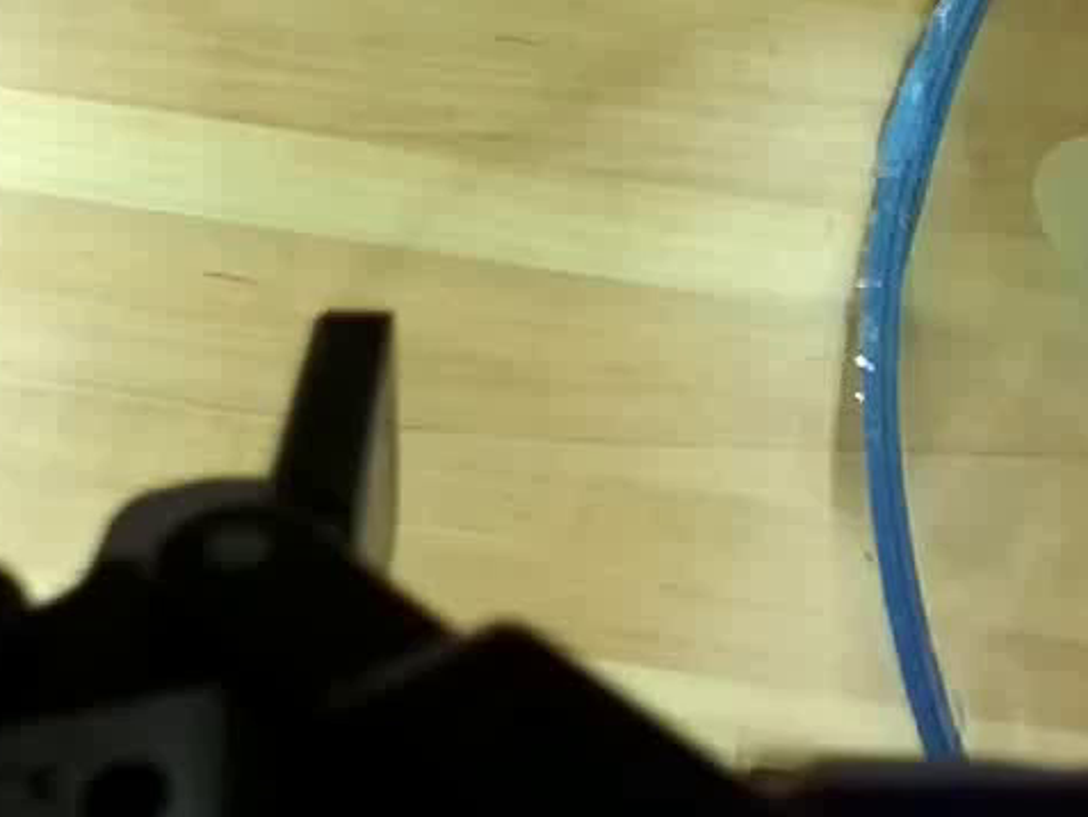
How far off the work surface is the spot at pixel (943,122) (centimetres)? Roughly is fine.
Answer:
2 centimetres.
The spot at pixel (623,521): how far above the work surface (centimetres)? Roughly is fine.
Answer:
0 centimetres.
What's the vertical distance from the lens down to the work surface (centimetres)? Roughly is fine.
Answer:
43 centimetres.
